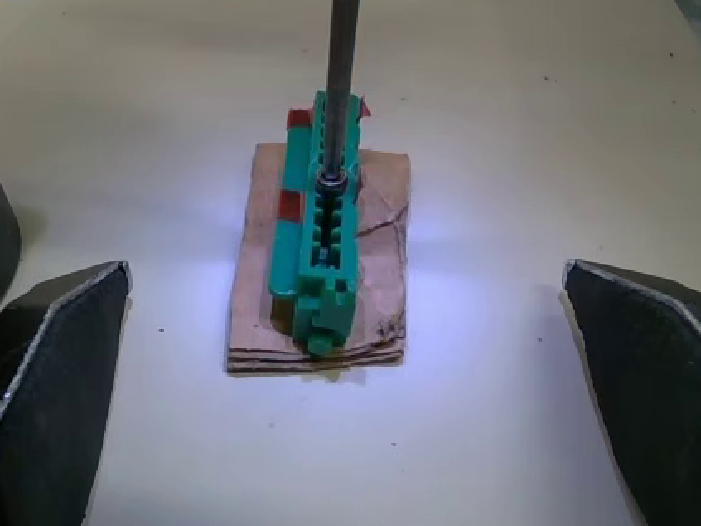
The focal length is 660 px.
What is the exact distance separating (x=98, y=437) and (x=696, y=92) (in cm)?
14.4

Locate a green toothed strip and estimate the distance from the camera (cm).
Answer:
(320, 236), 9.8 cm

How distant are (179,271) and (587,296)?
64mm

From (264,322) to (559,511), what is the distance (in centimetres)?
4.8

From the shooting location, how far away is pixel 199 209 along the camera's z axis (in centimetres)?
11.8

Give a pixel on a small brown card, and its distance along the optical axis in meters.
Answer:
[381, 261], 0.110 meters

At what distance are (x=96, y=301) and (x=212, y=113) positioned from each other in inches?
2.38

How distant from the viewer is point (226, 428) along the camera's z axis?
91 mm

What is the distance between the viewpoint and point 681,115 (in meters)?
0.146

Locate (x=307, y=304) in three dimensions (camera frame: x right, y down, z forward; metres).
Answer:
(-0.006, 0.006, 0.095)

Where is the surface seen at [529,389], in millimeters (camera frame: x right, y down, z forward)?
(26, 18, 99)

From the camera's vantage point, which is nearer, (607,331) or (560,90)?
(607,331)

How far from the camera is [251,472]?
87 mm

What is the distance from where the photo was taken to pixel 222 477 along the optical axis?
0.086 meters

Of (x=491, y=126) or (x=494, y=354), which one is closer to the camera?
(x=494, y=354)

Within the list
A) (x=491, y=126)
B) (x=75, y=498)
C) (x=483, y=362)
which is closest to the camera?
(x=75, y=498)

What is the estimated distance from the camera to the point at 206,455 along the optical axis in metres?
0.088

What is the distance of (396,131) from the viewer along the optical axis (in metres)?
0.135

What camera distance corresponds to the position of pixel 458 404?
9.7 cm
